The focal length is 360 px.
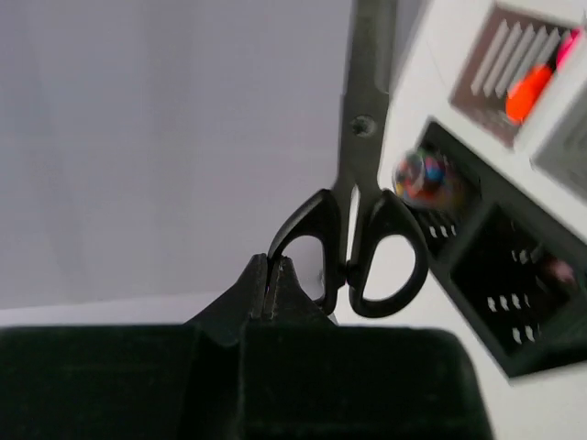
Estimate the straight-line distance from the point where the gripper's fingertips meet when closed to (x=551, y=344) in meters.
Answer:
0.190

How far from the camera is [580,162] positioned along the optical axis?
8.89 inches

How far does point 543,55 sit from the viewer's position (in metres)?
0.277

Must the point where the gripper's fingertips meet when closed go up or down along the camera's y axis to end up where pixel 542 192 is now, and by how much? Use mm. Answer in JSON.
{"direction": "up", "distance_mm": 37}

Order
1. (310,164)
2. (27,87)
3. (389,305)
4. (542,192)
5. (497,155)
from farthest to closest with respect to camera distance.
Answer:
(310,164) > (27,87) > (497,155) > (542,192) > (389,305)

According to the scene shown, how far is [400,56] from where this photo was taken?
0.571 meters

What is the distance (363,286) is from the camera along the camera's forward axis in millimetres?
147

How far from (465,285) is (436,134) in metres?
0.131

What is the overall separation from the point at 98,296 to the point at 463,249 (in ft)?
2.523

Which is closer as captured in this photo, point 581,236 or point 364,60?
point 364,60

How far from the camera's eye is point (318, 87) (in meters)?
0.577

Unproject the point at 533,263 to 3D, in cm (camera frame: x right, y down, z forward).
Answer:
(20.4, 3.3, 29.4)

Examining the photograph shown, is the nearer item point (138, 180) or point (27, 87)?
point (27, 87)

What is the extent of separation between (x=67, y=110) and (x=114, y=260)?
1.064ft

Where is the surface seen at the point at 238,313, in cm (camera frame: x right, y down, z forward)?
(-1.2, 2.1, 8.7)

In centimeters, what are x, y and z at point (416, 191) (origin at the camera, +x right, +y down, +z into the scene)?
(10.9, -2.7, 30.1)

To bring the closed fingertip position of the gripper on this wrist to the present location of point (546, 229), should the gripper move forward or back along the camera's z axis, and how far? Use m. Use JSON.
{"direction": "forward", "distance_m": 0.071}

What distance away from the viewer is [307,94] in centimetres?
58.0

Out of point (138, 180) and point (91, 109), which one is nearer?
point (91, 109)

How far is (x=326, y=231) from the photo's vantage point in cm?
13.4

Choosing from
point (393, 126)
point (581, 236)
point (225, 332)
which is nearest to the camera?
point (225, 332)

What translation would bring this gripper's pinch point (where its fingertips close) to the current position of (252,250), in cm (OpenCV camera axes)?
(-6.7, 4.1, 62.6)

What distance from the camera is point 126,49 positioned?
1.572 ft

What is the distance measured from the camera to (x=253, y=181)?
673mm

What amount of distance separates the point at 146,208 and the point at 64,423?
2.227ft

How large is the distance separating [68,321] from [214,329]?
0.853m

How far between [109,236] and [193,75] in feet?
1.164
